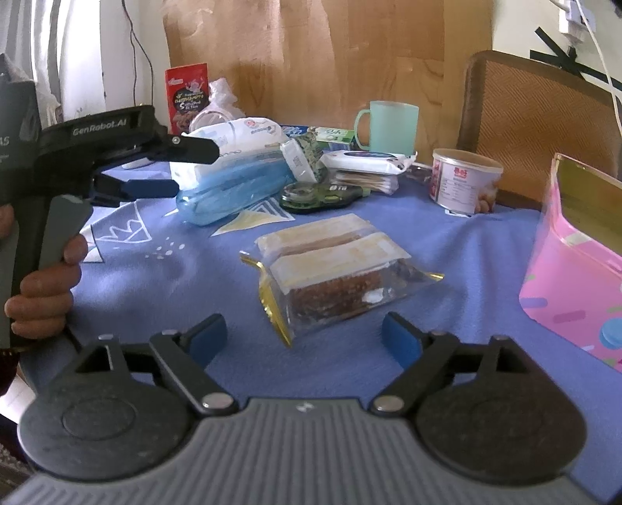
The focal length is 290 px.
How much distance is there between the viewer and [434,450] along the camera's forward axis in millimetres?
39

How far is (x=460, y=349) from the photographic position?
79 mm

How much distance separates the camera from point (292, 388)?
0.403 ft

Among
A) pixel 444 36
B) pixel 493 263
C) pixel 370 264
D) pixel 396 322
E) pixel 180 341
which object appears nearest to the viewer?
pixel 180 341

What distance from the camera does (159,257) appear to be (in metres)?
0.21

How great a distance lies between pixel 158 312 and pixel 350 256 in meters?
0.12

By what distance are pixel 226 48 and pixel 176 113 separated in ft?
0.67

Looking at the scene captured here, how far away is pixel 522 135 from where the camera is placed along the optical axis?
0.35 meters

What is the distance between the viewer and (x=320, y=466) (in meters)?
0.04

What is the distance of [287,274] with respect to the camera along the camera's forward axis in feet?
0.50

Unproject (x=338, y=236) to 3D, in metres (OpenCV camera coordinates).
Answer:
(0.022, -0.008, 0.181)

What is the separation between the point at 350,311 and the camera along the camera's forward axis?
0.523 ft

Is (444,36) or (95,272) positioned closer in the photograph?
(95,272)

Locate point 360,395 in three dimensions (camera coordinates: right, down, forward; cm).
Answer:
(2.7, 6.7, 11.8)

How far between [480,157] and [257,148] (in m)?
0.27

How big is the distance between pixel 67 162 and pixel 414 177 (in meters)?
0.37

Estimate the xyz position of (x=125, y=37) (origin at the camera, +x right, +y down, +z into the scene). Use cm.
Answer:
(-51.0, -61.1, 54.4)

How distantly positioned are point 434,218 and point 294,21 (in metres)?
0.49

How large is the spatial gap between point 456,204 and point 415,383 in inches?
10.09

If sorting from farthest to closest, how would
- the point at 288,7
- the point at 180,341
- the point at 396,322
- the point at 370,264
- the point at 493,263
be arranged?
the point at 288,7
the point at 493,263
the point at 370,264
the point at 396,322
the point at 180,341

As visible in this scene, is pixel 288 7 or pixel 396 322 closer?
pixel 396 322

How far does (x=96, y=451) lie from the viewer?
33 mm

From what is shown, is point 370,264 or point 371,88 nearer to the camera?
point 370,264
